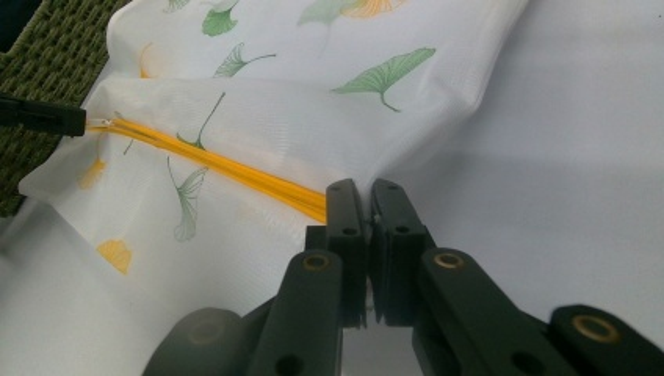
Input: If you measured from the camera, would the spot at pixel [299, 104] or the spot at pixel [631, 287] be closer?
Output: spot at pixel [631, 287]
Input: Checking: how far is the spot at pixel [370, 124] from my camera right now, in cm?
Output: 15.9
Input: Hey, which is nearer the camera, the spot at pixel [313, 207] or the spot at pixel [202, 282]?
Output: spot at pixel [313, 207]
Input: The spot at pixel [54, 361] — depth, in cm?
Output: 24.8
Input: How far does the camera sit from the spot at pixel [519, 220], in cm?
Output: 13.8
